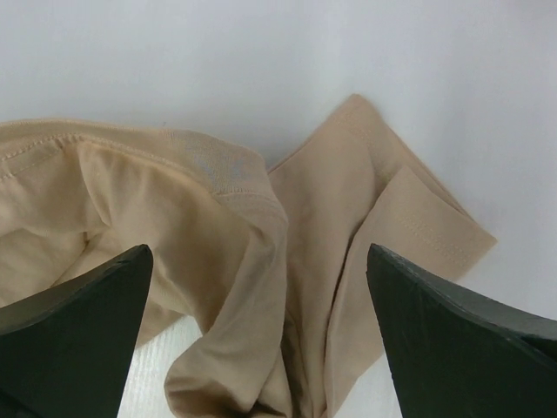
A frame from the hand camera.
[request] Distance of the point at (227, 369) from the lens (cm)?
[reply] approx. 15.2 centimeters
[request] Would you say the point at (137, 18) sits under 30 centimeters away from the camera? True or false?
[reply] true
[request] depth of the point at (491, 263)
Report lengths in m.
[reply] approx. 0.212 meters
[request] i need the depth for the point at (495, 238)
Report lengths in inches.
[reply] approx. 8.4 inches
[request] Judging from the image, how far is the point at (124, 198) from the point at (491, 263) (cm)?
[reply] approx. 19.7 centimeters
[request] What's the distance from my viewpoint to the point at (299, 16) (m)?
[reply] approx. 0.225 meters
